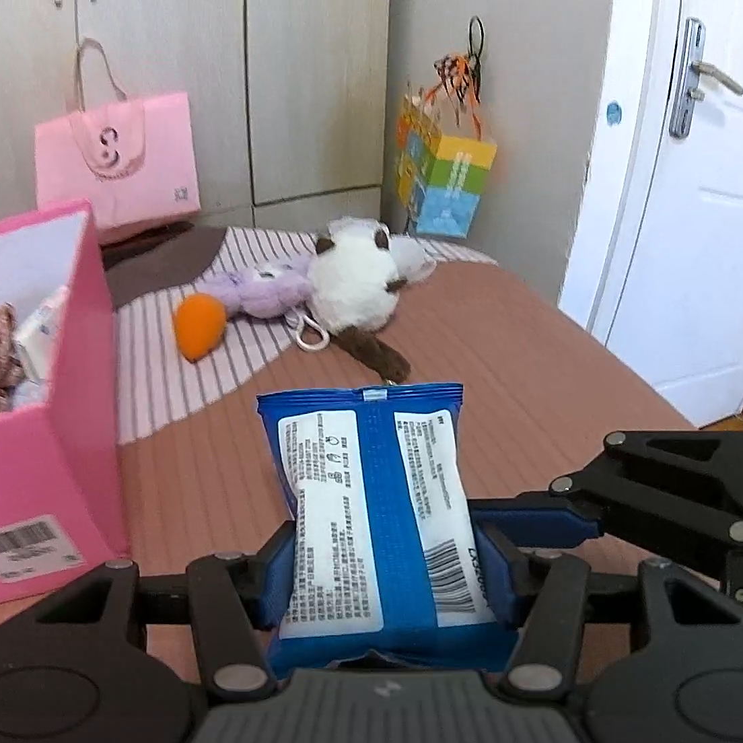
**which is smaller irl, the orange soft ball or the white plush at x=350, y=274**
orange soft ball

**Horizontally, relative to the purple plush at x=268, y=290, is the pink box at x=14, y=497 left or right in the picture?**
left

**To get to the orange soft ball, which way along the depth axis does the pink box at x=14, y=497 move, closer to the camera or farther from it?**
farther

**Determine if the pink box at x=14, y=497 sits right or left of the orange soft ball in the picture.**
left

